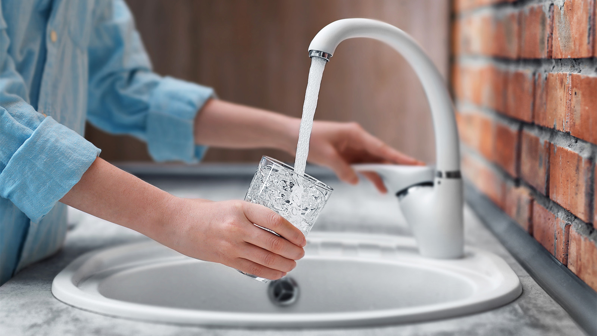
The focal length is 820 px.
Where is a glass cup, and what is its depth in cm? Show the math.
Location: (287, 195)
Edges: (258, 165), (315, 221)
Apparent span = sqrt((315 - 258)**2 + (221 - 165)**2) = 80 px
Physical span ~ 7.3 cm
Distance from the camera = focal length * physical span / apparent span = 820 * 7.3 / 80 = 74.8 cm
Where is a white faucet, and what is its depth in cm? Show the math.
Location: (416, 183)
Edges: (368, 18), (457, 257)
Apparent span = sqrt((457 - 368)**2 + (257 - 18)**2) = 255 px
Physical span ~ 28.4 cm
Distance from the camera = focal length * physical span / apparent span = 820 * 28.4 / 255 = 91.3 cm
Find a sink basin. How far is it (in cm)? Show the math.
Location: (317, 275)
Edges: (52, 286), (518, 282)
Apparent span = sqrt((518 - 52)**2 + (286 - 282)**2) = 466 px
Physical span ~ 53.3 cm
Distance from the camera = focal length * physical span / apparent span = 820 * 53.3 / 466 = 93.8 cm
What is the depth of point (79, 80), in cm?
96.2
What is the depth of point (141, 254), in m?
0.963
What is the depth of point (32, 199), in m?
0.772
